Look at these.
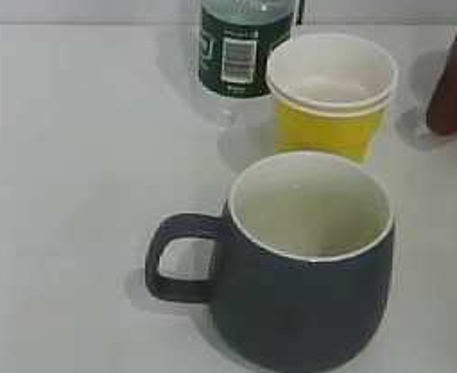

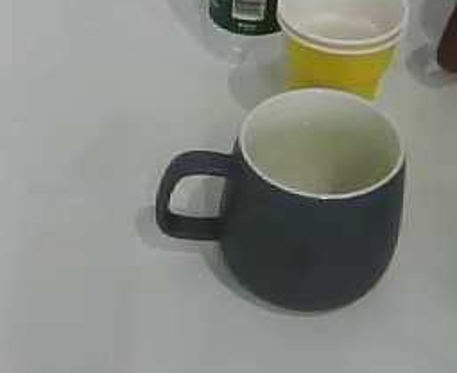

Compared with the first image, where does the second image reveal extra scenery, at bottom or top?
bottom
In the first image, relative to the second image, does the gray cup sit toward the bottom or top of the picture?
bottom
